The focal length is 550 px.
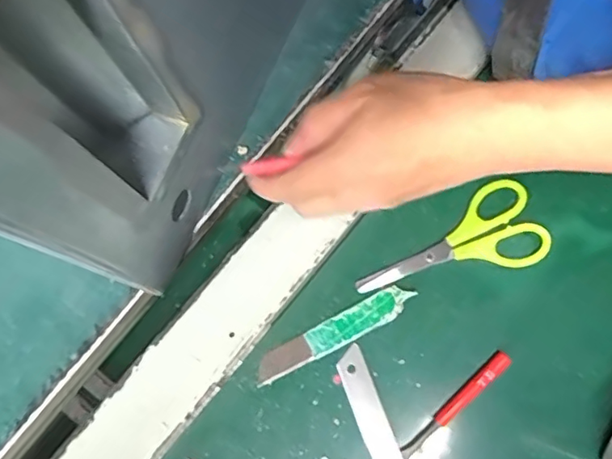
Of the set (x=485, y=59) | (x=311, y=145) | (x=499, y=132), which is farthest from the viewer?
(x=485, y=59)

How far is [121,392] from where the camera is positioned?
349 mm

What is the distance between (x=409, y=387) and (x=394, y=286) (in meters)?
0.065

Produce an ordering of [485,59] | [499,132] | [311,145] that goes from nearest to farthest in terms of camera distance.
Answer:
[499,132] < [311,145] < [485,59]

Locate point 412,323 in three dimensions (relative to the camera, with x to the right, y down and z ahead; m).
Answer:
(0.070, 0.062, 0.352)

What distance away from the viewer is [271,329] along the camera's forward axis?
0.362 m

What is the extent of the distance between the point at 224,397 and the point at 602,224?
27.7cm

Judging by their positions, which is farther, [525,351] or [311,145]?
[525,351]

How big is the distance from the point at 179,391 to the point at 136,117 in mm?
169

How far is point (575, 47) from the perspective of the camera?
302 mm

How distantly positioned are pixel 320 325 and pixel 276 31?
0.707ft

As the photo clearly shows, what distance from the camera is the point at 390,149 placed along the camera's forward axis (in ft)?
0.758

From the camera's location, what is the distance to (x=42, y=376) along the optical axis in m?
0.375

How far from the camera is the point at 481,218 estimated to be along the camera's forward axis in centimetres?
36.1

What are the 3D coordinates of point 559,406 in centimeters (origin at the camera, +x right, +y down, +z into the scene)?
(16.1, 11.2, 33.5)

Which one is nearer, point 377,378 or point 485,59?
point 377,378

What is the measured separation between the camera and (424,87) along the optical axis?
23.3 centimetres

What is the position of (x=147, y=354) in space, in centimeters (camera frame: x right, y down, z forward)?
(-9.9, 7.9, 35.3)

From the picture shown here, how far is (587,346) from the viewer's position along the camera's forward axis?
0.341 metres

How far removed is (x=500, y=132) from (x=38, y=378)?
32.9 centimetres

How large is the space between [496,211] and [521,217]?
1.7cm

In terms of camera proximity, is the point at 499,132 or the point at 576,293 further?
the point at 576,293

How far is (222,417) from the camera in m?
0.351
